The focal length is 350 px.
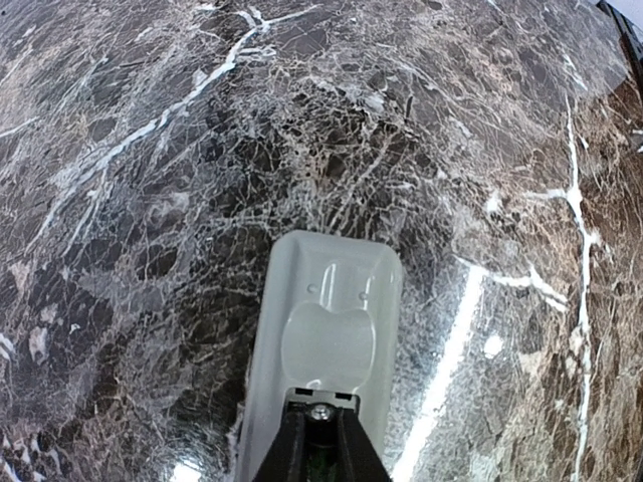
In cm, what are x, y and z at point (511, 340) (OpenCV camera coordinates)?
(9.0, 4.4, 13.4)

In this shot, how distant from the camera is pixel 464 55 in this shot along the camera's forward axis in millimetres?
194

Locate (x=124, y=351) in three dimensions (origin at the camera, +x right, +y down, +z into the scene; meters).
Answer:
(-0.076, 0.044, 0.119)

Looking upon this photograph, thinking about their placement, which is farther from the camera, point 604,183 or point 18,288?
point 604,183

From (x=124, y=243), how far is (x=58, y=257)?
3.6 centimetres

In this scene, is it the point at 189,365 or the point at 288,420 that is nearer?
the point at 288,420

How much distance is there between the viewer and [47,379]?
0.362ft

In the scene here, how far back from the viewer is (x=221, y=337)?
4.94 inches

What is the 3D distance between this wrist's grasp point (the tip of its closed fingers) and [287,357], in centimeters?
2.4

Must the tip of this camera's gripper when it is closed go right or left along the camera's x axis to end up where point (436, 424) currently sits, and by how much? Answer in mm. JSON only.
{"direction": "right", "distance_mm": 48}

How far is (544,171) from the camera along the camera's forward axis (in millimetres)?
168

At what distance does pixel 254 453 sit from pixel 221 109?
15.1cm

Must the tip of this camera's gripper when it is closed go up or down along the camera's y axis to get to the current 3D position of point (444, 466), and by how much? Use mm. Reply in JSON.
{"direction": "down", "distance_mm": 38}

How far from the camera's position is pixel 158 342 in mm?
122

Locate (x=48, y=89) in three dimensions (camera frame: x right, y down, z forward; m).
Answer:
(-0.168, -0.097, 0.159)

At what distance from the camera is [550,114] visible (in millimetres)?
186

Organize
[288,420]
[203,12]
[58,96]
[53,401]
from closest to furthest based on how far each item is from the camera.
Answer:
[288,420] < [53,401] < [58,96] < [203,12]

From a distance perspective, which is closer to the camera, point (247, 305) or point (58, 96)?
point (247, 305)

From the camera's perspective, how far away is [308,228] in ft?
0.47

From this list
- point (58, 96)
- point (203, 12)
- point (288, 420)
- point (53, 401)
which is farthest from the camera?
point (203, 12)

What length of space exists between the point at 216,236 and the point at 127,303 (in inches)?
1.86

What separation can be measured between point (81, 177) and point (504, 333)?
0.699 feet

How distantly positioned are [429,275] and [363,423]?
0.07 meters

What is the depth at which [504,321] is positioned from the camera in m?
0.14

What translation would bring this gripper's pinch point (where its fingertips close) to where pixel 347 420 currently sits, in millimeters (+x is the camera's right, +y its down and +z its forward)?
(7, -7, -9)

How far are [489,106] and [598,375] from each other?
0.17m

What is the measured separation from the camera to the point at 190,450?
4.32 inches
